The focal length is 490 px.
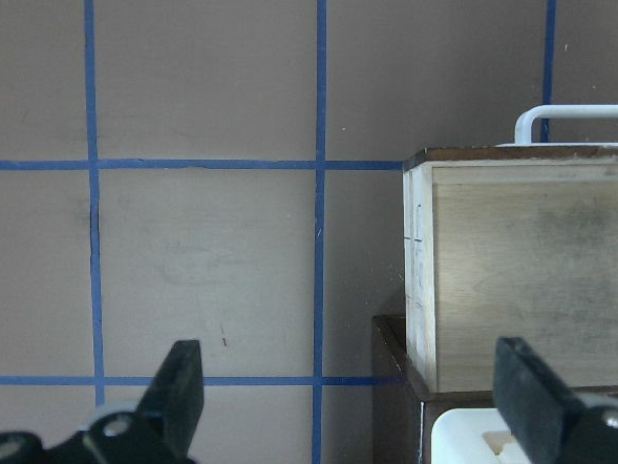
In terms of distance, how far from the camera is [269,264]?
0.521 metres

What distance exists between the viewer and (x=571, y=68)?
507mm

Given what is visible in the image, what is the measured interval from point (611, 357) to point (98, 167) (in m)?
0.509

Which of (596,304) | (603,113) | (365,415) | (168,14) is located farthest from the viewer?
(365,415)

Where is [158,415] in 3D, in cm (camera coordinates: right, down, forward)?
(-3.3, 4.1, 11.0)

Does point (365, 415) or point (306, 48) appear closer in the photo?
point (306, 48)

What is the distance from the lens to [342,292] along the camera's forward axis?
52.5 cm

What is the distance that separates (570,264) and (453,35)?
10.19 inches

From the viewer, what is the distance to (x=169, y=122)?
0.506m

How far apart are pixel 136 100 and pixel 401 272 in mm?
329

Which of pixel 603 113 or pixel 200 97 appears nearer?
pixel 603 113

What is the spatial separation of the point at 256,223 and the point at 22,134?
0.257 m

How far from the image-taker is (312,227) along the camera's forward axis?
518 mm

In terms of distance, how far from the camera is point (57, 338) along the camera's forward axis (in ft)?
1.726

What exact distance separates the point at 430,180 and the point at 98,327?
37.9cm

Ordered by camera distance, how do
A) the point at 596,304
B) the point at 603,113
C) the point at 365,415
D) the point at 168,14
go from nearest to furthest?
the point at 603,113 < the point at 596,304 < the point at 168,14 < the point at 365,415

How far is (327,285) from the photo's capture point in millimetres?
524

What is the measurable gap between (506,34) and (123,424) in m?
0.530

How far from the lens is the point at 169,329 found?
1.728ft

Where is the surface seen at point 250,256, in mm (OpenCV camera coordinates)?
(-62, 26, 520)

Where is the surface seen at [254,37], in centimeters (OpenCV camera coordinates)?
(-5.6, -19.9, 49.9)

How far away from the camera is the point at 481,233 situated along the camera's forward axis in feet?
1.316

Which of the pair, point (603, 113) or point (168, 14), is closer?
point (603, 113)
